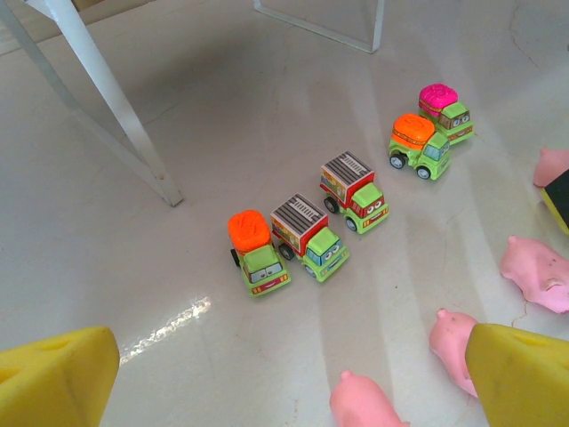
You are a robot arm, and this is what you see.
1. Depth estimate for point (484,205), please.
approx. 10.2 in
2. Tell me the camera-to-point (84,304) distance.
approx. 9.7 in
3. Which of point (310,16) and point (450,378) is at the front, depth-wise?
point (450,378)
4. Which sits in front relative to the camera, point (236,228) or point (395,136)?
point (236,228)
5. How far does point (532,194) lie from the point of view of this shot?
approx. 10.3 in
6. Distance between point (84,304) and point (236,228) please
approx. 4.9 in
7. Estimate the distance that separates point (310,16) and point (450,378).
approx. 17.7 in
